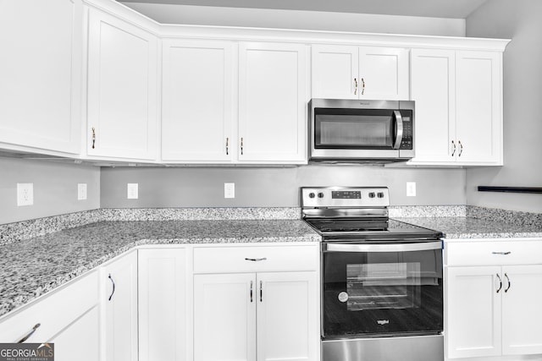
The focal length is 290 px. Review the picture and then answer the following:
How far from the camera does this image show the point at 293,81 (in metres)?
2.08

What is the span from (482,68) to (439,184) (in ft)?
3.12

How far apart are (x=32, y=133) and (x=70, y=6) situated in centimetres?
76

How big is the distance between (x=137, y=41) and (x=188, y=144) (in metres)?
0.72

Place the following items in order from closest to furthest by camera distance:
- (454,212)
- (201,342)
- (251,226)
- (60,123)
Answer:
(60,123), (201,342), (251,226), (454,212)

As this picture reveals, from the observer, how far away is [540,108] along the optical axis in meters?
1.94

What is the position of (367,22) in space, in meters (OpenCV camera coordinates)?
(0.83, -1.37, 2.52)

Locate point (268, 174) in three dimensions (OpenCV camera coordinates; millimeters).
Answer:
(-24, -49, 2396)

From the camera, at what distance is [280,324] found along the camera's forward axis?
1.70 m

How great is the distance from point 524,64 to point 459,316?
180 cm

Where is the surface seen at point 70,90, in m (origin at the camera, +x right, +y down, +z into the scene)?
(-1.03, -0.47, 1.50)

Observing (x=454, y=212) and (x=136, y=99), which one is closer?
(x=136, y=99)

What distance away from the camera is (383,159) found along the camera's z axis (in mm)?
2119

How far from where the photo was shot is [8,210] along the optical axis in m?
1.46

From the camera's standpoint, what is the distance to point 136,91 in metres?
1.89

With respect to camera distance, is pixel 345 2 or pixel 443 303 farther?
pixel 345 2

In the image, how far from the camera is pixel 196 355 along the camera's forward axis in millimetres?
1668

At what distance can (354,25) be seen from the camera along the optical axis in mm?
2514

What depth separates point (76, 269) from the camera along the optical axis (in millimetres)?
1083

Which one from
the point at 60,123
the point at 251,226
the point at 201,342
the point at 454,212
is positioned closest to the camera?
the point at 60,123

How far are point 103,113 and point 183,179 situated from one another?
0.78 m

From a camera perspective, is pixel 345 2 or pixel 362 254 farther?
pixel 345 2

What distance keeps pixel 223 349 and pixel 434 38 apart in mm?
2542
